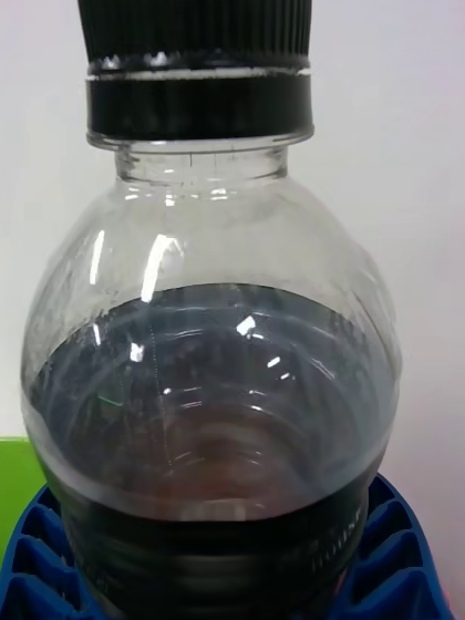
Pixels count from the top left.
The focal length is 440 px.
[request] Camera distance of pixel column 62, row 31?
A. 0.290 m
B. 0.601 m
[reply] A
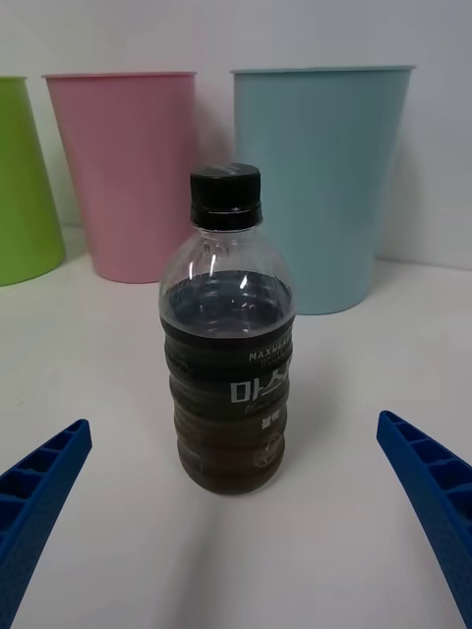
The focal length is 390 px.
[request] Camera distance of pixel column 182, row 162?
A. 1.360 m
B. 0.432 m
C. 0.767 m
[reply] B
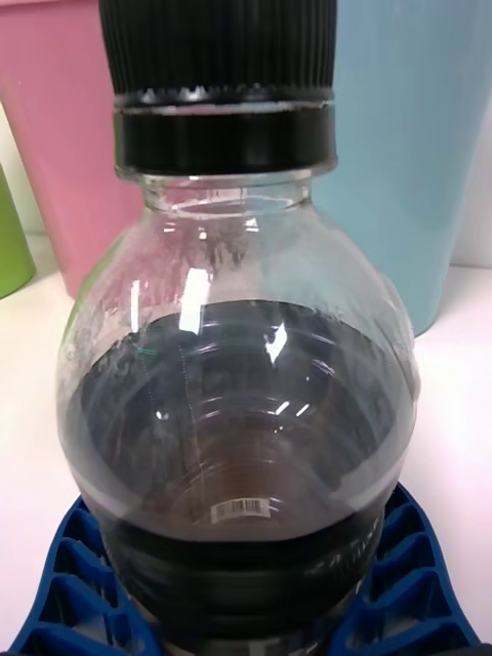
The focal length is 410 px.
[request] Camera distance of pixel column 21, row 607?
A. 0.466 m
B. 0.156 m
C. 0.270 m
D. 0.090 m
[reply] B
